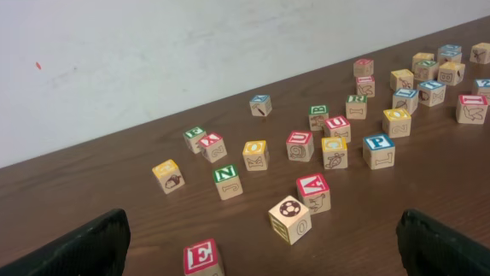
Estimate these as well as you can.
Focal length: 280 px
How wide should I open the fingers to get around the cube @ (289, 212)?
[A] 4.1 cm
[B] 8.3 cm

A

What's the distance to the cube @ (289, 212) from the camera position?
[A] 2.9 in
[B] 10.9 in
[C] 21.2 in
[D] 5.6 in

B

